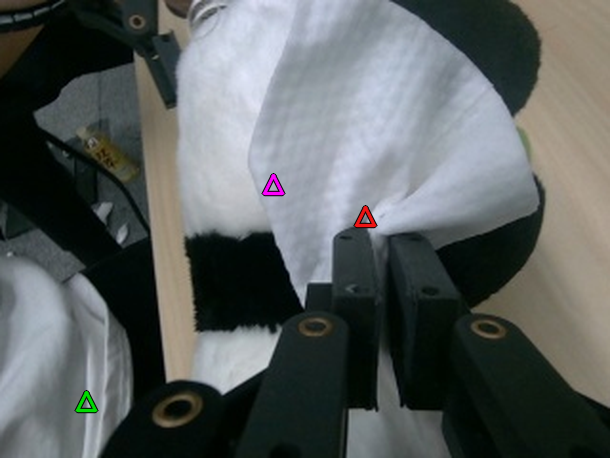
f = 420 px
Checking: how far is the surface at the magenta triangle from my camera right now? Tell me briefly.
Roughly 11.5 centimeters from the viewpoint.
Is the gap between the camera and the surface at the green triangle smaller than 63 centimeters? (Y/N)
Y
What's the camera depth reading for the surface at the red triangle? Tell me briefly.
11.6 centimeters.
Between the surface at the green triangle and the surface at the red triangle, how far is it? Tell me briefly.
Close to 29.8 centimeters.
